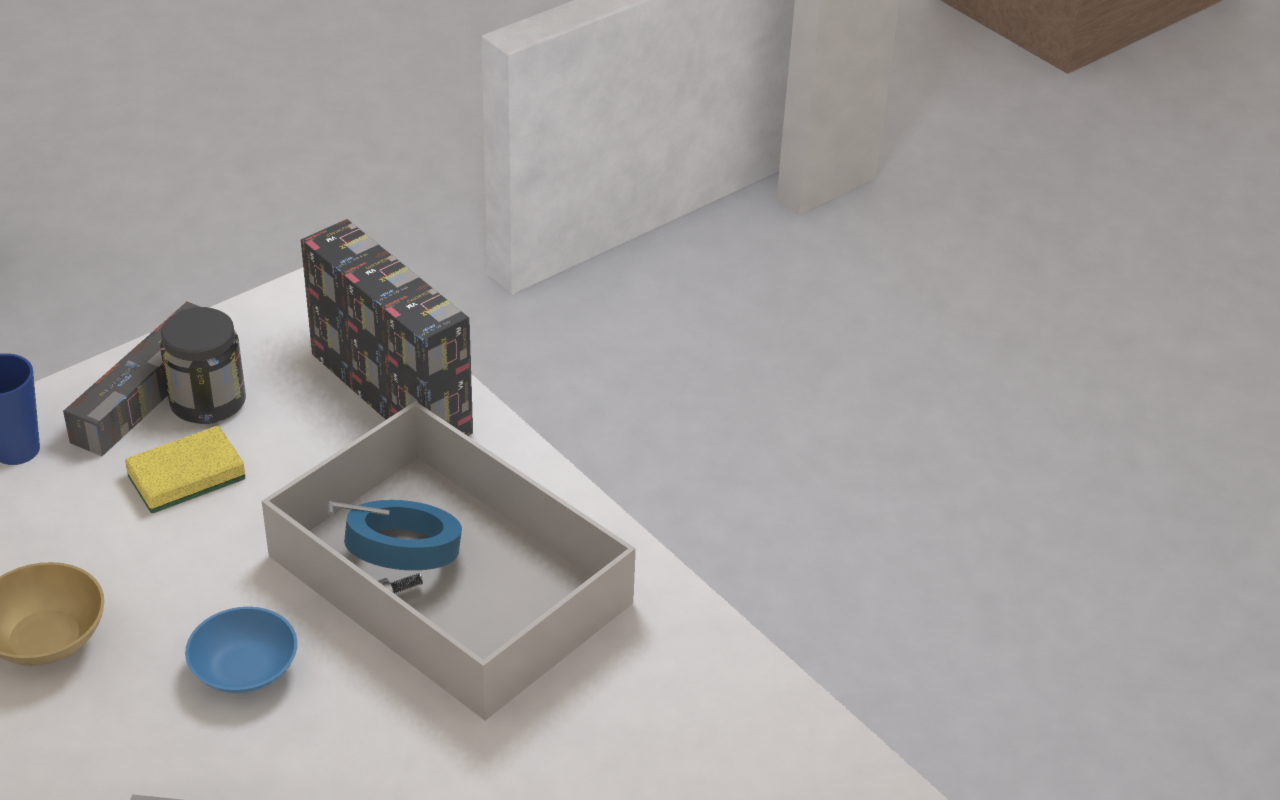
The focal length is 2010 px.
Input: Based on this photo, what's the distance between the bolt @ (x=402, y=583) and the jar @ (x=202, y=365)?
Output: Measured in 3D, the distance from the bolt @ (x=402, y=583) to the jar @ (x=202, y=365) is 0.33 m.
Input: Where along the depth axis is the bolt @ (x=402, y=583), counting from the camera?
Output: The bolt @ (x=402, y=583) appears at a camera distance of 1.92 m.
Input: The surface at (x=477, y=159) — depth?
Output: From the look of it, the surface at (x=477, y=159) is 3.53 m from the camera.
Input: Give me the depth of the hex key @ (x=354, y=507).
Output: The hex key @ (x=354, y=507) is at a depth of 1.95 m.
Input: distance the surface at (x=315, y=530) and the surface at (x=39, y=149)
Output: The surface at (x=315, y=530) and the surface at (x=39, y=149) are 1.78 m apart.
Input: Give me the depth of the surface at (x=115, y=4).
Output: The range from the camera to the surface at (x=115, y=4) is 3.89 m.
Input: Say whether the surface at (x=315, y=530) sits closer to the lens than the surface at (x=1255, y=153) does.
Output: yes
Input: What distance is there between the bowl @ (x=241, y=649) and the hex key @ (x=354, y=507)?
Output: distance from the bowl @ (x=241, y=649) to the hex key @ (x=354, y=507) is roughly 0.18 m
